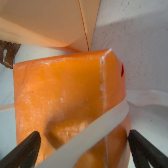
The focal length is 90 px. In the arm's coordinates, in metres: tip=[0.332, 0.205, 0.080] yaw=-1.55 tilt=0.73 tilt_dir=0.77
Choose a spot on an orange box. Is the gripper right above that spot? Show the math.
Orange box: at (59, 90)
Going straight down, the gripper lands at: (105, 117)
Error right in the image ≈ -0.019 m
Error up in the image ≈ 0.042 m
Image right, in the arm's axes = (cos(yaw), sin(yaw)) = (cos(-1.55), sin(-1.55)) = (0.021, -1.000)
Image up, in the arm's axes = (-sin(yaw), cos(yaw)) = (1.000, 0.021)
Move = error right × image right + error up × image up = -0.019 × (0.021, -1.000) + 0.042 × (1.000, 0.021) = (0.042, 0.020) m
Target = tip + move = (0.332, 0.205) + (0.042, 0.020) = (0.374, 0.225) m
Length of the move = √(0.042² + 0.020²) = 0.047 m
Lined up (within 0.02 m)? 0.047 ≥ 0.02, so no
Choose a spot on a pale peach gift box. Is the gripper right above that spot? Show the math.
Pale peach gift box: at (37, 21)
Going straight down, the gripper lands at: (105, 117)
Error right in the image ≈ -0.019 m
Error up in the image ≈ 0.093 m
Image right, in the arm's axes = (cos(yaw), sin(yaw)) = (cos(-1.55), sin(-1.55)) = (0.021, -1.000)
Image up, in the arm's axes = (-sin(yaw), cos(yaw)) = (1.000, 0.021)
Move = error right × image right + error up × image up = -0.019 × (0.021, -1.000) + 0.093 × (1.000, 0.021) = (0.093, 0.021) m
Target = tip + move = (0.332, 0.205) + (0.093, 0.021) = (0.425, 0.226) m
Length of the move = √(0.093² + 0.021²) = 0.095 m
Lined up (within 0.02 m)? 0.095 ≥ 0.02, so no
